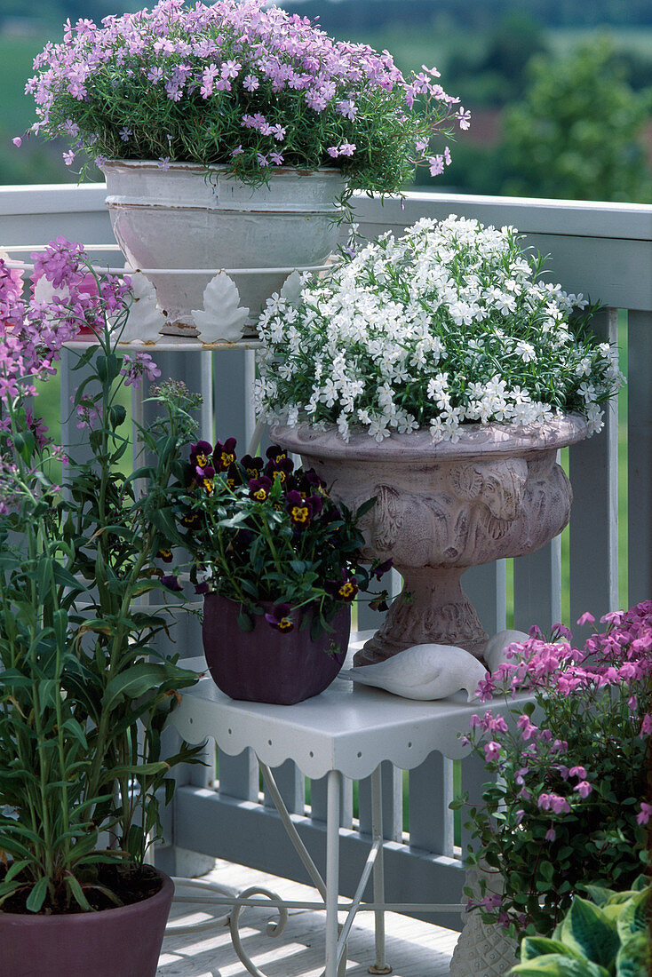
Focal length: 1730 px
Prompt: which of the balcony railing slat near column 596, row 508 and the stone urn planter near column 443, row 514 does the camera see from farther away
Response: the balcony railing slat

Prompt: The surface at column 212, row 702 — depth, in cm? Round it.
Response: Depth: 209 cm.

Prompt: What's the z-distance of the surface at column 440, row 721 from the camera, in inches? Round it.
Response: About 81 in from the camera.

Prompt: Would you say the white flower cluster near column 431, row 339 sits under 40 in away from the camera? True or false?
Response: False

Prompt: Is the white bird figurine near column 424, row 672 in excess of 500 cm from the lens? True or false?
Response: False

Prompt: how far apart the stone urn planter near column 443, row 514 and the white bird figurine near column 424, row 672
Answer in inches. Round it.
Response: That's roughly 8 in.

